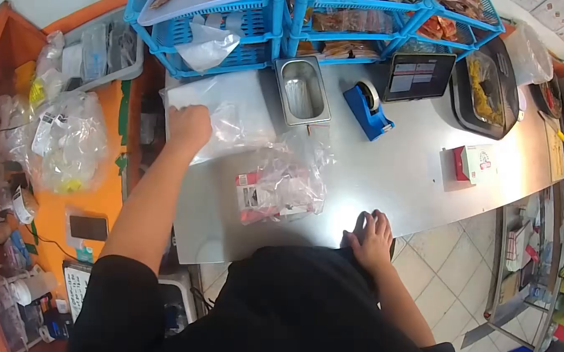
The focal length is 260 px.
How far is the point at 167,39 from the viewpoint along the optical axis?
0.51 m

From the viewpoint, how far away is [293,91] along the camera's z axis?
68.8 cm

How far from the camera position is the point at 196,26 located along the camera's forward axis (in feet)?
1.65

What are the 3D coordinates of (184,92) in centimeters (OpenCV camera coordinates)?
(-26.6, -23.2, 64.1)

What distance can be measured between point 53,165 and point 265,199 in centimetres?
59.0

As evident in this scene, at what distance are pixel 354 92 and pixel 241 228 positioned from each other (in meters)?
0.47

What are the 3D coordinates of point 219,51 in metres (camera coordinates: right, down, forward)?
(-0.135, -0.276, 0.506)

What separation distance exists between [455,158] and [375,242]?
16.82 inches

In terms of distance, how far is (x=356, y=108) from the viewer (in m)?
0.68

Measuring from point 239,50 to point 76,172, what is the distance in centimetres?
59.1

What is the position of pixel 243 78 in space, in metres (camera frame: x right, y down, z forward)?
(-0.102, -0.269, 0.662)

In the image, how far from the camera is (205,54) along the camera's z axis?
1.656 ft

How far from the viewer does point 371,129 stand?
0.66 metres

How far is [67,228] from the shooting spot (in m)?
0.62

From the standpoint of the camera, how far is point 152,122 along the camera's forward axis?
1237 millimetres

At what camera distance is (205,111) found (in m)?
0.54
